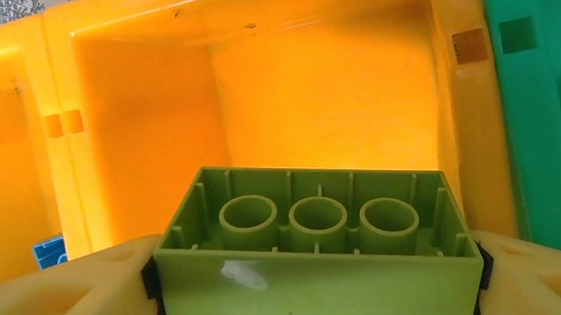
[request] Determine the left-right offset of the green bin at <539, 69> from the fingertips.
[reply] right: 47 mm
[request] Is the blue brick at <48, 251> located on the left relative to the gripper in this image?
[reply] yes
[request] Work out how much the end effector should move sideways and vertically to point at the lime green brick at <314, 247>.
[reply] left: 1 mm and up: 8 mm
